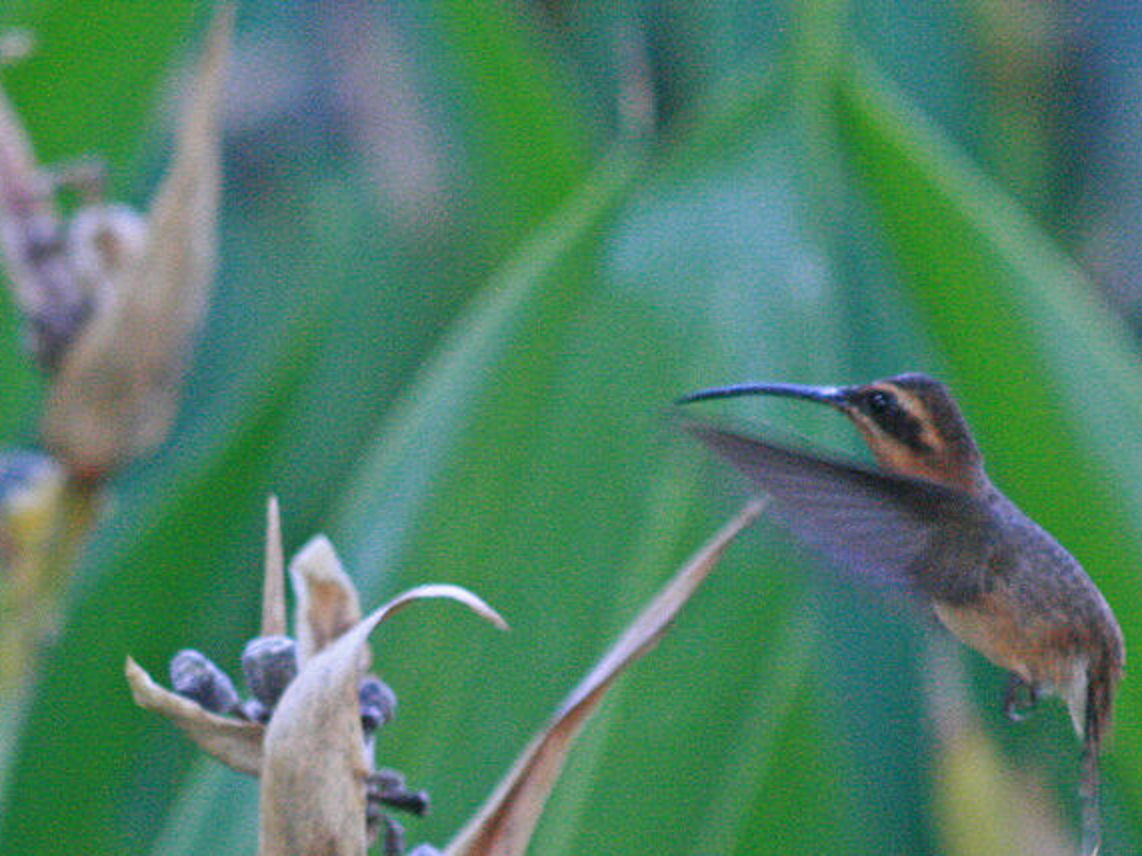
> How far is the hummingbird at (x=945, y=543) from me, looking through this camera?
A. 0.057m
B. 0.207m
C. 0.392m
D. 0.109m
C
